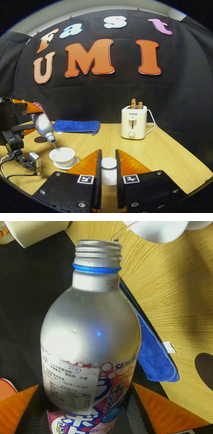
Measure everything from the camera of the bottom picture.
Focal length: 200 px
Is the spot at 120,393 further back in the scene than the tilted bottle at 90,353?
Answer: yes
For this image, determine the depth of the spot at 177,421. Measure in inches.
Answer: about 3.6 inches
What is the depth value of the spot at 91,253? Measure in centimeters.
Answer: about 8.5 centimeters
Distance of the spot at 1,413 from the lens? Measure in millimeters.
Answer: about 91 millimeters
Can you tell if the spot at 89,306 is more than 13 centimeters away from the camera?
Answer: no
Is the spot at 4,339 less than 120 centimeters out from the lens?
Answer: yes
